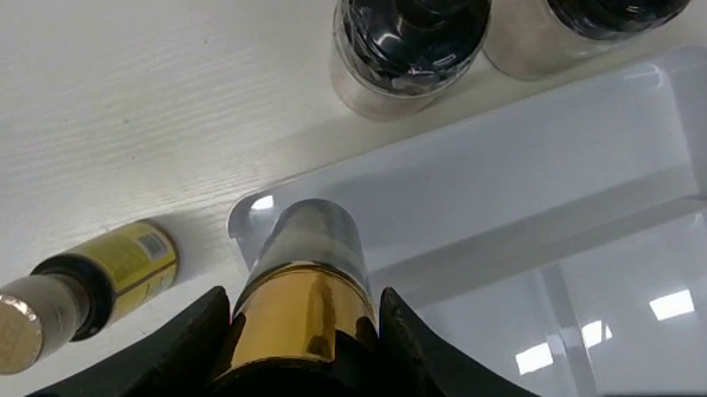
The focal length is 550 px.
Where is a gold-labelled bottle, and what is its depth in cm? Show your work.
Position in the image: (90, 285)
Opposite edges: (51, 258), (90, 337)
Apparent size = √((90 − 51)² + (337 − 258)²) = 88 px
Physical size ≈ 3.5 cm
Depth = focal length × physical size ÷ apparent size = 550 × 3.5 ÷ 88 = 21.9 cm
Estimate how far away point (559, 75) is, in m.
0.32
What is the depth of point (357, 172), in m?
0.32
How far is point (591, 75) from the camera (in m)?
0.32
